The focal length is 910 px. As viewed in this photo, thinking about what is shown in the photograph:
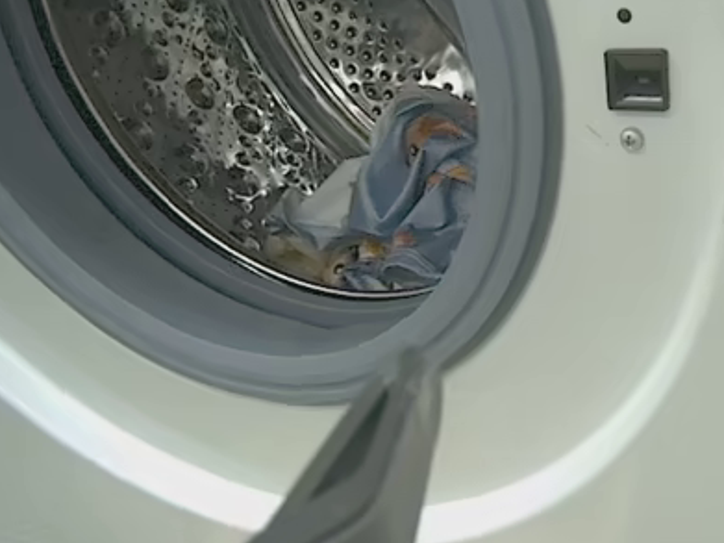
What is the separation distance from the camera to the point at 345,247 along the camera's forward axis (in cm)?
57.6

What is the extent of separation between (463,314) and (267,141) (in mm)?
369

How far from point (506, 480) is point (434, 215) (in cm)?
17.2

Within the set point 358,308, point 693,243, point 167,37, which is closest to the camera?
point 693,243

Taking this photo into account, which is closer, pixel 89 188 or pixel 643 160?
pixel 643 160

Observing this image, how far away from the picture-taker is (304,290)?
1.680 feet

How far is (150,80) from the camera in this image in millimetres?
648

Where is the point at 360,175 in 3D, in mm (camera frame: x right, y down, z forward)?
(0, -54, 527)

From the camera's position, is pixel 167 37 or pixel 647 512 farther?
pixel 167 37

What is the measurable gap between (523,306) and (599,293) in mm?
35

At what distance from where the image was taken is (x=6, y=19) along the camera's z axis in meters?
0.47

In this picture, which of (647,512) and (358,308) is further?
(358,308)

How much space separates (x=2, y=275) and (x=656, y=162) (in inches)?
13.29

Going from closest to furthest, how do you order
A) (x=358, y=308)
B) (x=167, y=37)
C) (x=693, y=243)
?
(x=693, y=243), (x=358, y=308), (x=167, y=37)

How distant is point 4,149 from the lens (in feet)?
1.53

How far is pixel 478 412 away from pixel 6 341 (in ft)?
0.85

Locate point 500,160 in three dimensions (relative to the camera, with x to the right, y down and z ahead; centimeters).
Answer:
(4.8, -3.9, 32.2)

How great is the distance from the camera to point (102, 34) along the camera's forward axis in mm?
618

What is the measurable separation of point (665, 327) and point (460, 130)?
0.822ft

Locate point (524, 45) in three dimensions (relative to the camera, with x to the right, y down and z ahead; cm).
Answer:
(5.3, -7.5, 29.9)

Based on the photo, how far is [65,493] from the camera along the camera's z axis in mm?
542

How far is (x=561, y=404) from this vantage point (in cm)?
36.8

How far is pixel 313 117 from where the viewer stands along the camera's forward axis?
0.74m
